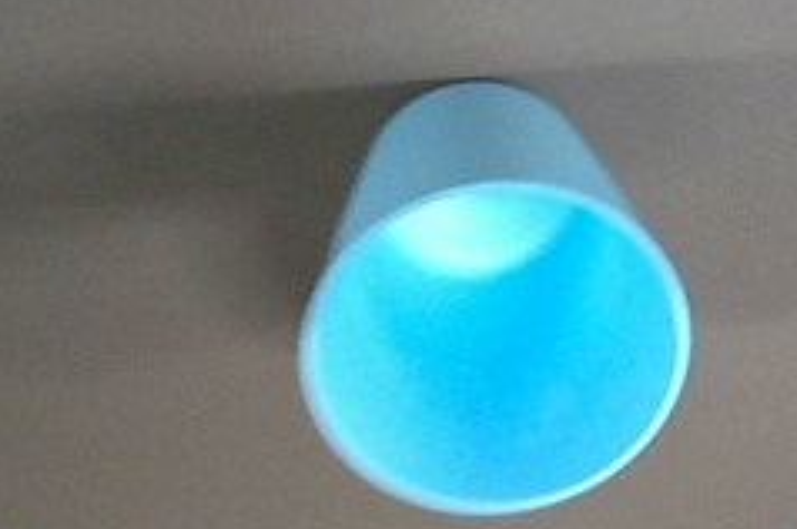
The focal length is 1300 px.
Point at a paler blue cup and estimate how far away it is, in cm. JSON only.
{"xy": [493, 349], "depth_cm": 31.1}
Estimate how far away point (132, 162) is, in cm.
32.3
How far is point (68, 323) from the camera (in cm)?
33.8
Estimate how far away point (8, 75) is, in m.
0.312
